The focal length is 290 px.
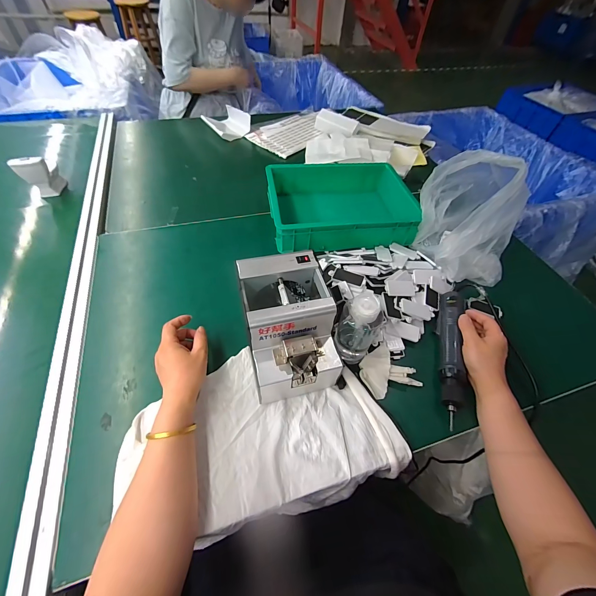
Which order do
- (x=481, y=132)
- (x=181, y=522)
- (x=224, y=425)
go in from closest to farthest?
1. (x=181, y=522)
2. (x=224, y=425)
3. (x=481, y=132)

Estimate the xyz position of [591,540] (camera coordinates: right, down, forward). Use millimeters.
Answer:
(337, 279, 328)

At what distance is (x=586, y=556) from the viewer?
1.042ft

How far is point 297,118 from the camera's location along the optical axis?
3.429 feet

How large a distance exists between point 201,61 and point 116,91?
33.0cm

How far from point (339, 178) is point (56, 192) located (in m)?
0.711

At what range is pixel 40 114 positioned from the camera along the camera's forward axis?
95.3 cm

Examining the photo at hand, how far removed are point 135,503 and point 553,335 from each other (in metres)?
0.940

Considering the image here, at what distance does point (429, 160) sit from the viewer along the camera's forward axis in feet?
3.114

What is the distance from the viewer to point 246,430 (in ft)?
1.391

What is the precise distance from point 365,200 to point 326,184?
0.115m

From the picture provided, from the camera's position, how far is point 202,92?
44.17 inches

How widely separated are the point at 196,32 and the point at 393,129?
76.1 centimetres

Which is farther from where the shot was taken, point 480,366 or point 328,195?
point 328,195

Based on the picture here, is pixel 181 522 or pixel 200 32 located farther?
pixel 200 32

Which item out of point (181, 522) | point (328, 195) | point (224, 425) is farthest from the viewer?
point (328, 195)

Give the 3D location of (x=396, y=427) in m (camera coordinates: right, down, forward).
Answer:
(0.150, 0.196, 0.433)

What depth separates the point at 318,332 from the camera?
43.4cm

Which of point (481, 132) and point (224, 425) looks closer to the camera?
point (224, 425)

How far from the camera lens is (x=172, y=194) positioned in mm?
747

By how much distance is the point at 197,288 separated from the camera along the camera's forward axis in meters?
0.585

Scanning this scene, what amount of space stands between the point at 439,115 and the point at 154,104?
1243mm

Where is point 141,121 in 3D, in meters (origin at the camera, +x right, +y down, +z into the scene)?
(-0.598, -0.674, 1.090)
